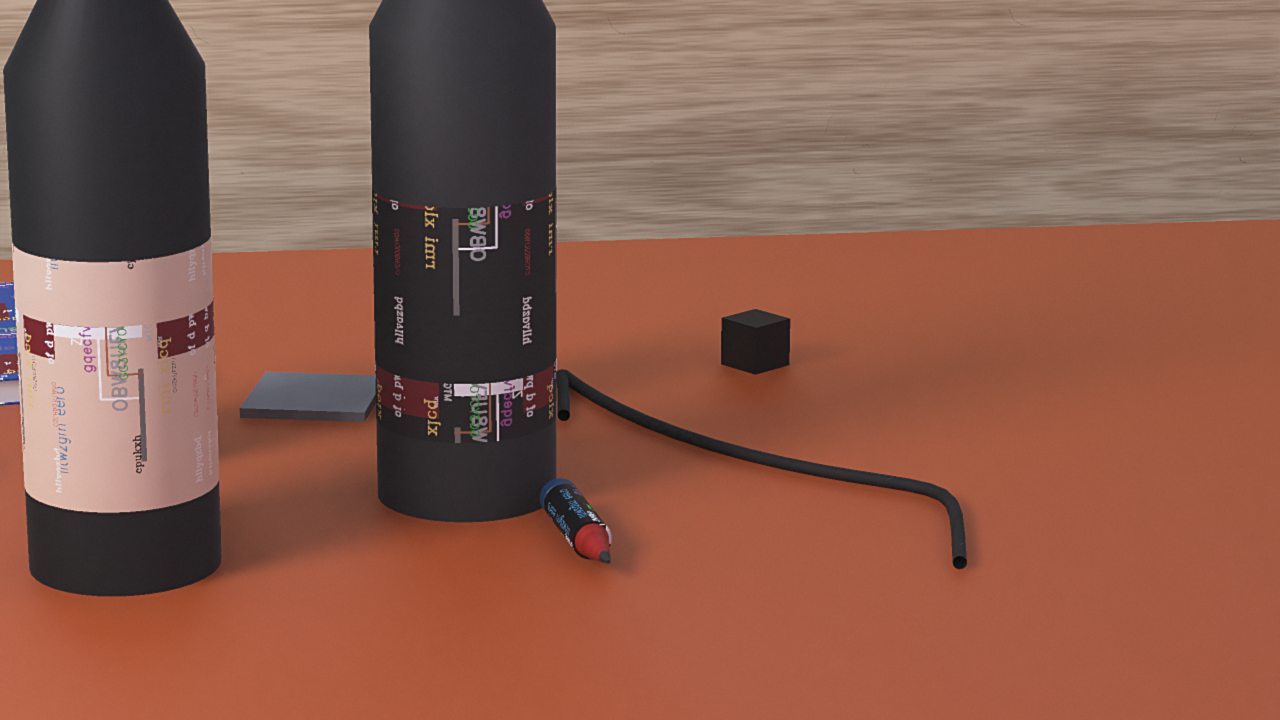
Between the marker located at (x=576, y=520) and the tile located at (x=311, y=397), the distance is 0.3 m.
The cube located at (x=755, y=341) and the spot at (x=873, y=574) are 0.3 m apart.
The image puts the cube located at (x=755, y=341) at a depth of 1.8 m.
Measured from the camera, the tile located at (x=311, y=397) is 1.7 m away.
The distance from the camera to the marker located at (x=576, y=520) is 1.5 m.
